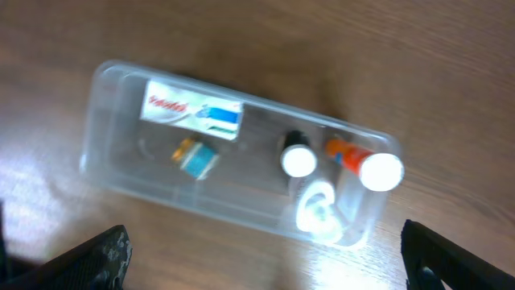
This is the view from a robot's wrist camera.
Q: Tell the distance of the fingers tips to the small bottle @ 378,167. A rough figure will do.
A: 17 centimeters
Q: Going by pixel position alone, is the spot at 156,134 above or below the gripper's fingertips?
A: above
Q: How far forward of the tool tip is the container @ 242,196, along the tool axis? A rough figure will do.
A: 24 centimeters
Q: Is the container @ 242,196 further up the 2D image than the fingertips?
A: yes
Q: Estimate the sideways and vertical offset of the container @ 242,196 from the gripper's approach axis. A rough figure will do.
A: 2 centimeters to the left; 16 centimeters down
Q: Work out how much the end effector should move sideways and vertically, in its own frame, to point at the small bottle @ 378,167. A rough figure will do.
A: 11 centimeters to the right; 4 centimeters down
